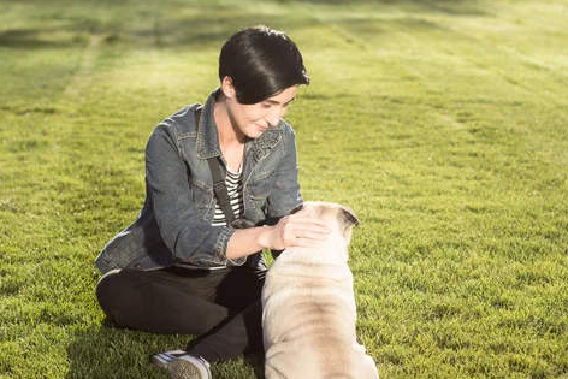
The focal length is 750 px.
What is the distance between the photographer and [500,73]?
14070 mm

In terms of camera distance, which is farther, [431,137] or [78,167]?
[431,137]

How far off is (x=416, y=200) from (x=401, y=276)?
1.88m

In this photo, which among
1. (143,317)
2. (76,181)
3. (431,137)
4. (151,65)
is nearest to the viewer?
(143,317)

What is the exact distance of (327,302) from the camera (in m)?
3.37

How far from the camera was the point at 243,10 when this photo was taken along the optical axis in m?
24.1

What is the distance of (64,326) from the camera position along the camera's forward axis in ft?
14.4

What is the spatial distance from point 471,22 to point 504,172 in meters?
15.2

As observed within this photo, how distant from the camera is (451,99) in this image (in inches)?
463

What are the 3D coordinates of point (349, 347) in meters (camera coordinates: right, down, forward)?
(0.29, 0.70, 3.33)

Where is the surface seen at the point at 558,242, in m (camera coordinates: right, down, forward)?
(2.11, 0.41, 5.83)

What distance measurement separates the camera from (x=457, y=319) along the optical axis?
451 centimetres

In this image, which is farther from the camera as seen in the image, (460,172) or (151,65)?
(151,65)

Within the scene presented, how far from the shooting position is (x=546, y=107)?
1097 cm

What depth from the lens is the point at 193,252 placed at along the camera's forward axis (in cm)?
379

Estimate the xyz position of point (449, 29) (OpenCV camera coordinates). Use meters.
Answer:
(4.45, -4.30, 20.51)

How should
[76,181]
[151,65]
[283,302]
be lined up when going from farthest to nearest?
[151,65] > [76,181] > [283,302]

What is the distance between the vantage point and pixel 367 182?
7604 mm

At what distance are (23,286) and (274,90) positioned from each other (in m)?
2.46

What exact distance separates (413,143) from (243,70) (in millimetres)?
5914

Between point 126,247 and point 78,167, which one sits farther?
point 78,167

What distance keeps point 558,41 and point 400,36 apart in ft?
12.5

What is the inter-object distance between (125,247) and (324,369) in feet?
4.96
